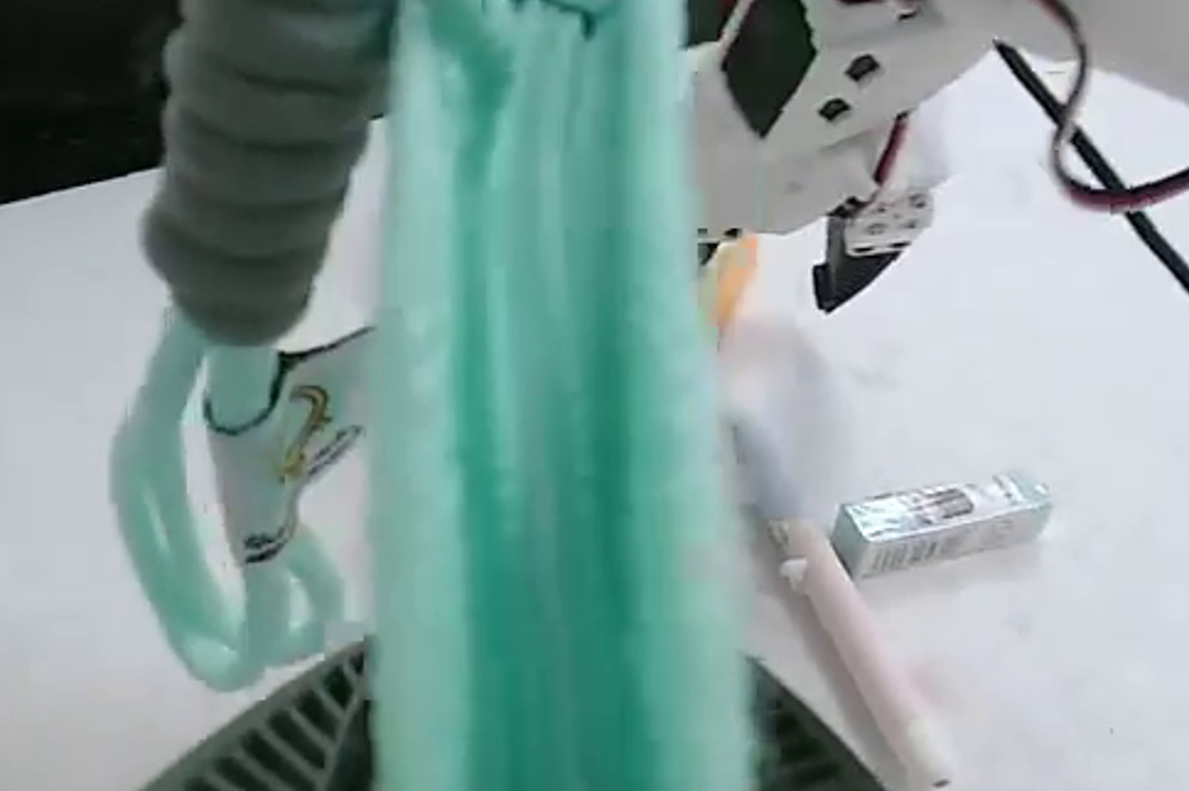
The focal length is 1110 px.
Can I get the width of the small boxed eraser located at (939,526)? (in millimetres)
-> 20 millimetres
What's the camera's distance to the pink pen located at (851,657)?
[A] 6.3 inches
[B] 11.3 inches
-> B
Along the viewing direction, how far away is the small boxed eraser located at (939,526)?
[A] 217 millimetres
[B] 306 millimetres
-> B
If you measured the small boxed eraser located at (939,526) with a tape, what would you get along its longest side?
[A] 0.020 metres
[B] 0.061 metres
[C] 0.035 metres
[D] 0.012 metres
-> B
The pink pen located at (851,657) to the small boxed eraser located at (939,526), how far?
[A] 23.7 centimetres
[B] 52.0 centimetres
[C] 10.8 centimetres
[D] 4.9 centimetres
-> D
